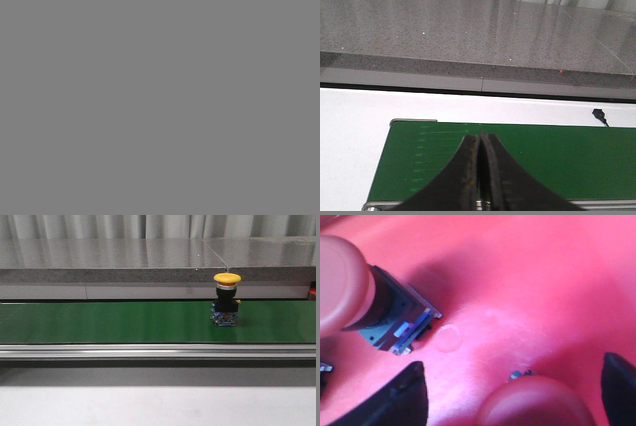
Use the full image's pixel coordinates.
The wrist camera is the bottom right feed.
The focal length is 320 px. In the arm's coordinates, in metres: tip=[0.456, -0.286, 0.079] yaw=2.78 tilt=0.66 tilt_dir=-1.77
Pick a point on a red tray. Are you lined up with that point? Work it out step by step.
Red tray: at (577, 245)
Going straight down, the gripper lands at: (519, 382)
Error right in the image ≈ 0.029 m
Error up in the image ≈ 0.075 m
Image right, in the arm's axes = (cos(yaw), sin(yaw)) = (cos(2.78), sin(2.78)) = (-0.935, 0.354)
Image up, in the arm's axes = (-sin(yaw), cos(yaw)) = (-0.354, -0.935)
Move = error right × image right + error up × image up = 0.029 × (-0.935, 0.354) + 0.075 × (-0.354, -0.935) = (-0.054, -0.060) m
New position = tip + move = (0.456, -0.286) + (-0.054, -0.060) = (0.402, -0.346) m
Length of the move = √((-0.054)² + (-0.060)²) = 0.081 m
Lined up (within 0.02 m)? 0.081 ≥ 0.02, so no
